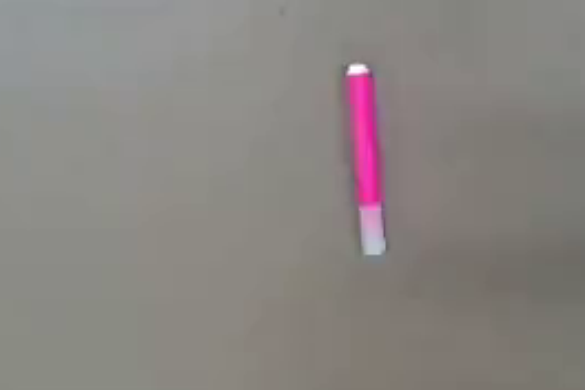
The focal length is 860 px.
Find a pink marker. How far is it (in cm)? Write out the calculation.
Position in the image: (362, 80)
Endpoints: (359, 64), (372, 254)
Apparent size = sqrt((372 - 359)^2 + (254 - 64)^2) = 190 px
True size ≈ 13.3 cm
Depth = focal length * true size / apparent size = 860 * 13.3 / 190 = 60.2 cm
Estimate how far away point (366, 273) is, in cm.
61.9
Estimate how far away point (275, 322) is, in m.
0.627
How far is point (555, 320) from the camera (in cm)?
62.5
